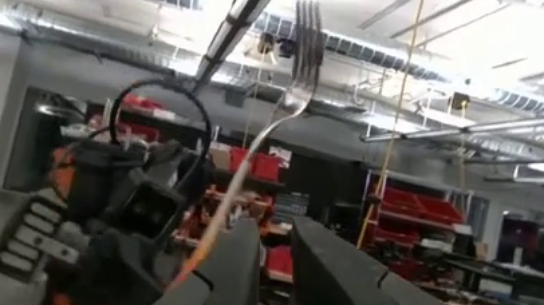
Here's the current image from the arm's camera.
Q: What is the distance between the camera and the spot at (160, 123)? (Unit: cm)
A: 404.3 centimeters from the camera.
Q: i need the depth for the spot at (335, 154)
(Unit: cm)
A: The depth is 533.3 centimeters.
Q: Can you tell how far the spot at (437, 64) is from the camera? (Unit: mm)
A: It's roughly 4631 millimeters from the lens.
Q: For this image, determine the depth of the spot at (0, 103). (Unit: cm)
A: I'd estimate 485.2 centimeters.
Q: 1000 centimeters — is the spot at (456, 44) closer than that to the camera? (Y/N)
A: Y
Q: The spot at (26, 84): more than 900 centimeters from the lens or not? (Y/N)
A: N
